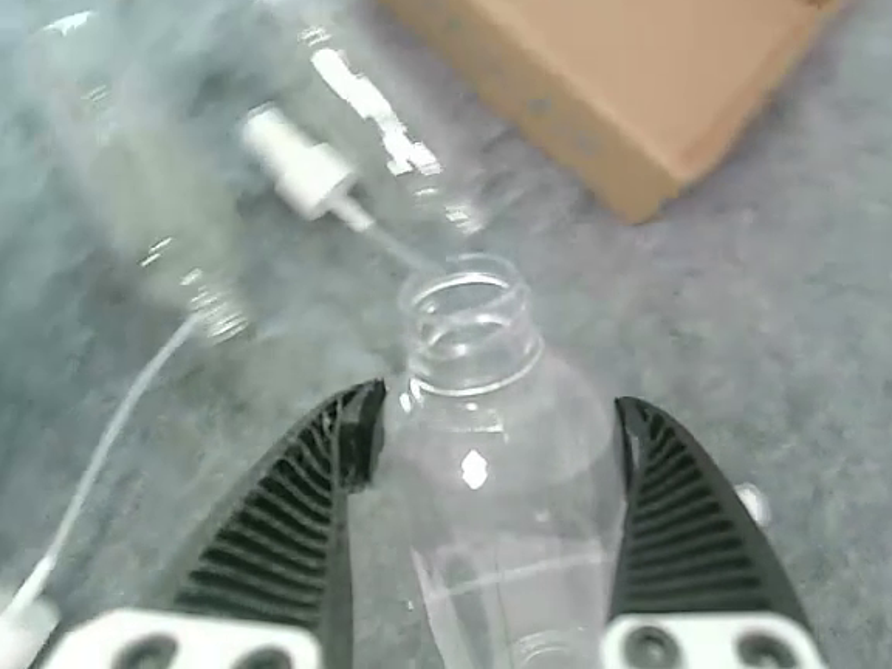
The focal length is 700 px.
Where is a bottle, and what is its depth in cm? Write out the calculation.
Pixel: (171, 223)
Opposite edges: (40, 30), (242, 329)
Span in the image = sqrt((242 - 40)**2 + (329 - 30)**2) = 361 px
Physical span ~ 14.2 cm
Distance = focal length * physical span / span in the image = 700 * 14.2 / 361 = 27.5 cm
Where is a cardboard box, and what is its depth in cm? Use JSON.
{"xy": [638, 50], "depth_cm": 32.1}
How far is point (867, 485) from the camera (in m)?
0.295
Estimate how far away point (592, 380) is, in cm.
28.1
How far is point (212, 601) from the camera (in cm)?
8.2
